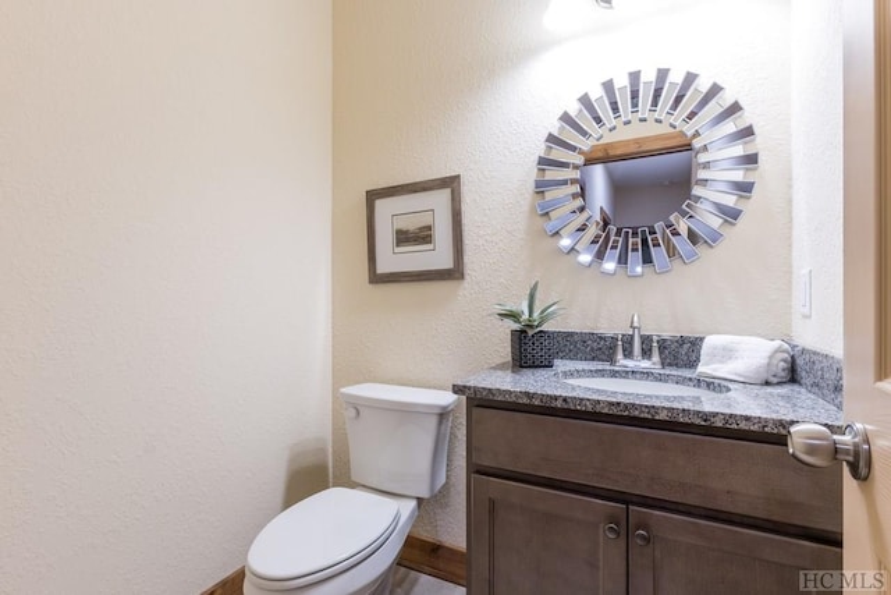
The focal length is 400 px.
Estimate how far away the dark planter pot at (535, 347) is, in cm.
126.5
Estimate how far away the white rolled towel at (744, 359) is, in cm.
105.6
